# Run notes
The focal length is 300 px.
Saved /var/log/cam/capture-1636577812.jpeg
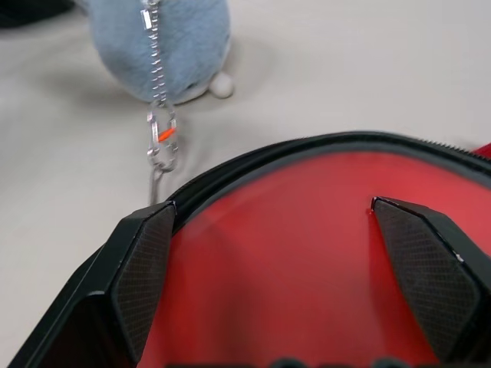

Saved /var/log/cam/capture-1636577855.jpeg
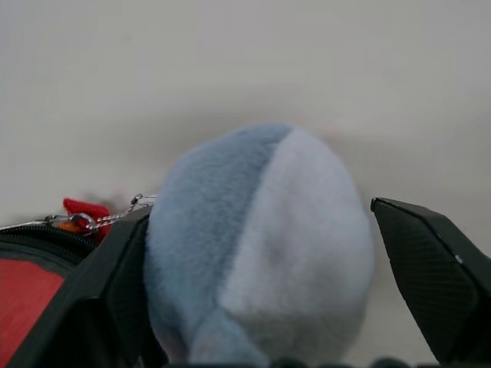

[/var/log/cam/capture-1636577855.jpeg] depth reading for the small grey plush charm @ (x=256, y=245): 0.068 meters.
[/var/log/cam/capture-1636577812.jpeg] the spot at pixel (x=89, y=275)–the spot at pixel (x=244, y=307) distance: 0.045 meters.
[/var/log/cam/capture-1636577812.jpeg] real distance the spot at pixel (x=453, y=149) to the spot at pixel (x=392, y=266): 0.065 meters.
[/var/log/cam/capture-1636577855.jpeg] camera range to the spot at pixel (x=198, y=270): 0.067 meters.
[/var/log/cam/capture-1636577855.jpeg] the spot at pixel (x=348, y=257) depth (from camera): 0.081 meters.
